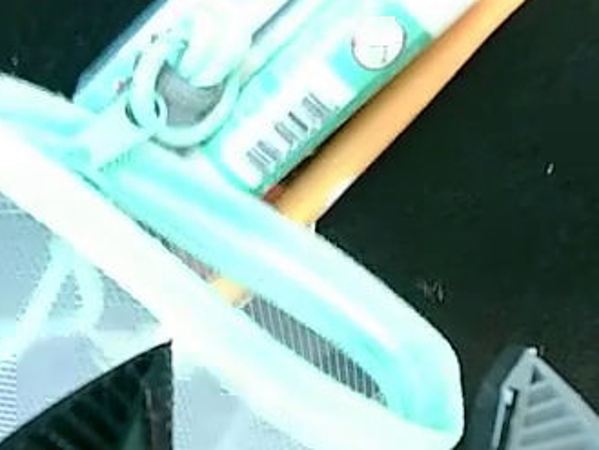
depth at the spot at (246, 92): 15 centimetres
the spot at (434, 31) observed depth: 15 centimetres
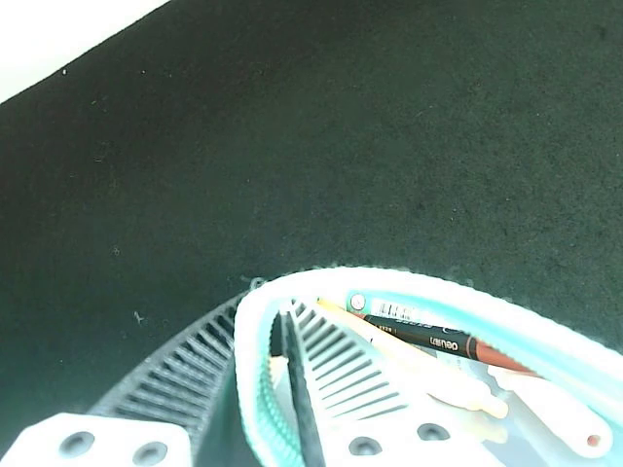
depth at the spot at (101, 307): 30 centimetres
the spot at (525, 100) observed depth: 28 centimetres
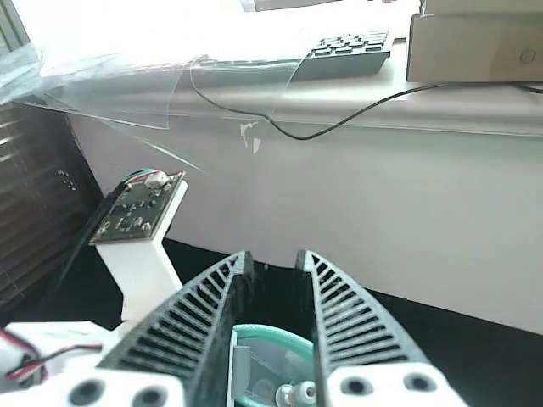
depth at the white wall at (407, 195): 39 centimetres
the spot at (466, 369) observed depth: 40 centimetres
